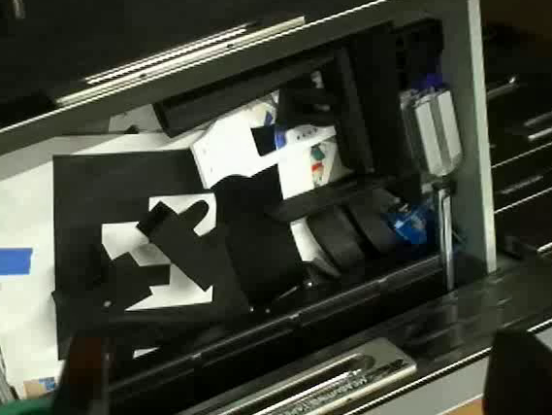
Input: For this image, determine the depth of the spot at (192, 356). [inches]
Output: 24.7 in
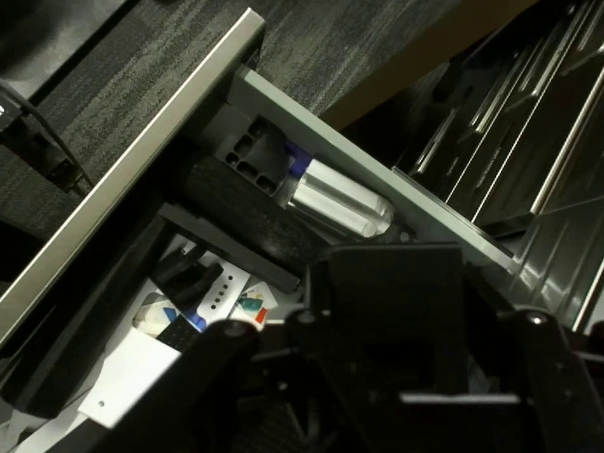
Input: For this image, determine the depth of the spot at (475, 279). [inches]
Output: 6.0 in
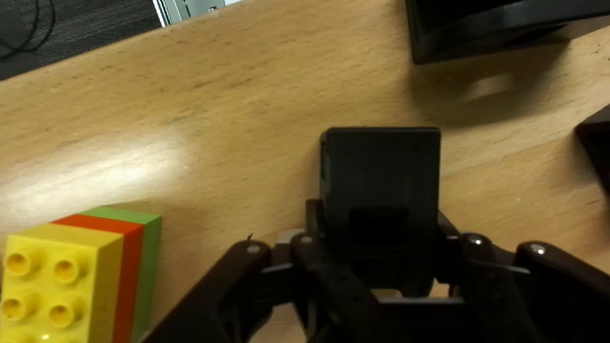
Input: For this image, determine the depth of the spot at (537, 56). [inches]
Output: 6.9 in
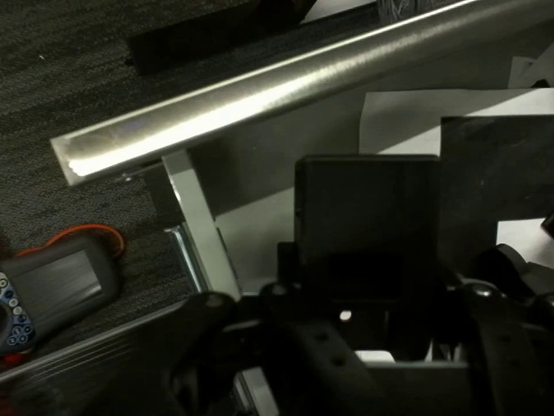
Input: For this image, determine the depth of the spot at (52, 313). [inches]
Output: 32.4 in
